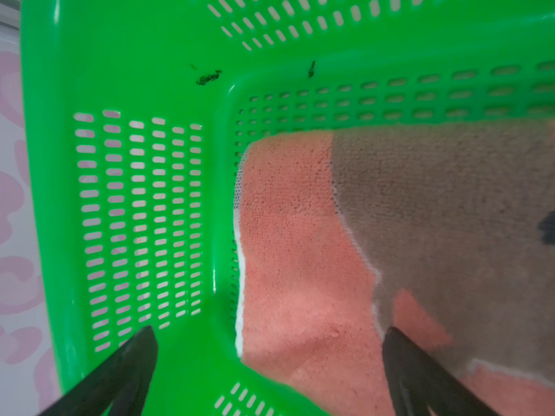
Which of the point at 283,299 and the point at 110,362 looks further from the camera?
the point at 283,299

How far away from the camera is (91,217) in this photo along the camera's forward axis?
0.12 m

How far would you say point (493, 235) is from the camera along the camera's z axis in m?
0.08

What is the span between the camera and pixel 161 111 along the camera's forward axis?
129 millimetres

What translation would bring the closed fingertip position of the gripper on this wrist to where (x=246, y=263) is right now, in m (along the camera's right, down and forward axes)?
(-0.013, -0.021, 0.037)

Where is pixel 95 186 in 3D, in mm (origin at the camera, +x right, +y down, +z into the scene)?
(-93, -10, 114)

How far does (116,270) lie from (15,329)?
0.23 meters

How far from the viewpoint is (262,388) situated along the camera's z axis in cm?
16.5

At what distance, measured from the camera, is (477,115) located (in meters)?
0.09

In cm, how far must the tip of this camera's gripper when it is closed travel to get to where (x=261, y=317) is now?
3.6

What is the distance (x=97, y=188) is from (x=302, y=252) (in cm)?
10.8

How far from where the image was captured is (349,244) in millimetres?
103

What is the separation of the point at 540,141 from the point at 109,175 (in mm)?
173

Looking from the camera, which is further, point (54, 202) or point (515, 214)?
point (54, 202)

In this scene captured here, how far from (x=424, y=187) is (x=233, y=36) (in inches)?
4.22

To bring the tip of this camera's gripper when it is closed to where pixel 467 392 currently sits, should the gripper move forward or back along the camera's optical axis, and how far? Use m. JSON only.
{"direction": "back", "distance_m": 0.031}

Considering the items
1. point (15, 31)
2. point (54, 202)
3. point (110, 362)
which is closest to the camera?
point (110, 362)

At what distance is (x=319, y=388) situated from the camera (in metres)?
0.12

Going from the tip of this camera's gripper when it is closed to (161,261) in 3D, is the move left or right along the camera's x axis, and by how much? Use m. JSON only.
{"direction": "left", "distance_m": 0.071}

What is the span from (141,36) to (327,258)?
12.5 cm

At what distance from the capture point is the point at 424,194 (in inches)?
3.45

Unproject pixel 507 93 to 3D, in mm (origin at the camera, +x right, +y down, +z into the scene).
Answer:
(82, -39, 87)

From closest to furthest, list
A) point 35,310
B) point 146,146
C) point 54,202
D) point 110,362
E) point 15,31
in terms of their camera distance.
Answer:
point 110,362
point 54,202
point 146,146
point 15,31
point 35,310

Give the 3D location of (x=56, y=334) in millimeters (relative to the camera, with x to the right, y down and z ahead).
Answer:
(-115, 61, 116)

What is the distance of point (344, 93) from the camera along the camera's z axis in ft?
0.38

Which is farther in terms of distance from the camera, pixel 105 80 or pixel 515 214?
pixel 105 80

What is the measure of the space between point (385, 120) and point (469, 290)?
0.07 m
